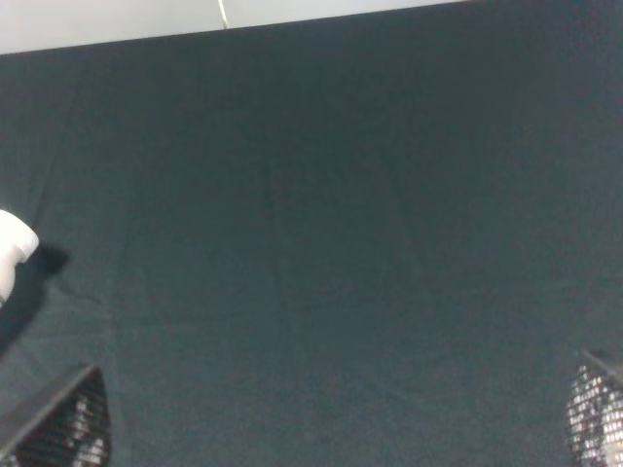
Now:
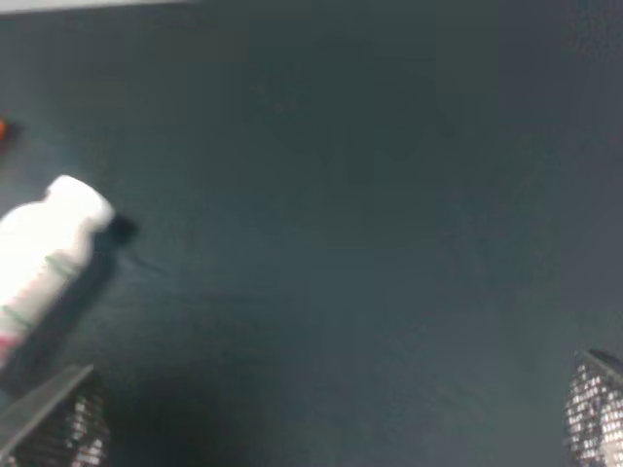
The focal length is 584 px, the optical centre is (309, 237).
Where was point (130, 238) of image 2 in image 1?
[61, 268]
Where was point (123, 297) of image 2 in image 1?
[52, 326]
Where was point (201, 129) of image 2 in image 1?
[134, 161]
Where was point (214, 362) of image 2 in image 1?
[148, 383]
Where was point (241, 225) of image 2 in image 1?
[176, 248]
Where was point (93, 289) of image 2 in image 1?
[21, 320]
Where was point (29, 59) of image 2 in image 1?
out of view
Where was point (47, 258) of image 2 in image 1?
out of view
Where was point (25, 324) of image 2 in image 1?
out of view
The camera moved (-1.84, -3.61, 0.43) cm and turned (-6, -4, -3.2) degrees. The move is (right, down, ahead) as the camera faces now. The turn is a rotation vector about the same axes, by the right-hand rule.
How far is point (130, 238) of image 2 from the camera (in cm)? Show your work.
Same point in image 1: (61, 268)
Lens distortion: small
Without the rotation = (61, 268) rotated by (6, 4, 3.2) degrees = (108, 194)
Shift in y = 194 - 238 = -44 px
Pixels from centre = 194 - 237 = -43 px
Depth = (focal length * move down - pixels from centre * move ahead) / shift = (584 * (-3.61) - (-43) * 0.43) / (-44) = (-2108.24 - (-18.49)) / (-44) = -2089.75 / (-44) = 47.5 cm
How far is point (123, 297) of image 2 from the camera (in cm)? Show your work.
Same point in image 1: (52, 326)
Lens distortion: small
Without the rotation = (52, 326) rotated by (6, 4, 3.2) degrees = (99, 250)
Shift in y = 250 - 297 = -47 px
Pixels from centre = 250 - 237 = 13 px
Depth = (focal length * move down - pixels from centre * move ahead) / shift = (584 * (-3.61) - 13 * 0.43) / (-47) = (-2108.24 - 5.59) / (-47) = -2113.83 / (-47) = 45.0 cm
